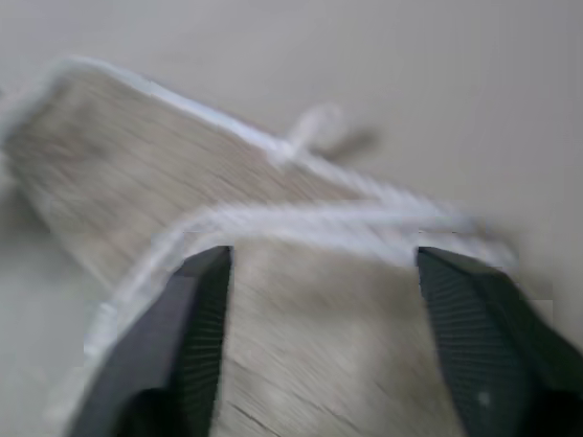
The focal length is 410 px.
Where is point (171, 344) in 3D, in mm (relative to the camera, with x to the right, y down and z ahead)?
(-18, 19, 62)

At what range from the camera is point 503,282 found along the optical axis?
7.7 centimetres

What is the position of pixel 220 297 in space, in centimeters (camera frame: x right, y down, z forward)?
(-1.5, 1.6, 8.4)

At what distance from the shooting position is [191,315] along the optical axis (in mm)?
67

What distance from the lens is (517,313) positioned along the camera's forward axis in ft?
0.229

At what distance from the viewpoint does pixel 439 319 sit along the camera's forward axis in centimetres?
9.1

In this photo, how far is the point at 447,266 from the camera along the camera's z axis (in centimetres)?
8.7

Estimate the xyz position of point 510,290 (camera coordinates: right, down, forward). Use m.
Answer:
(0.040, 0.013, 0.075)

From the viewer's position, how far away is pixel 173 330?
0.064 metres

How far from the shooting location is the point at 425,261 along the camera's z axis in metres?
0.099

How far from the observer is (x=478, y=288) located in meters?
0.075

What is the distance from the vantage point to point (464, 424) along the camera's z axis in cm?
7.8
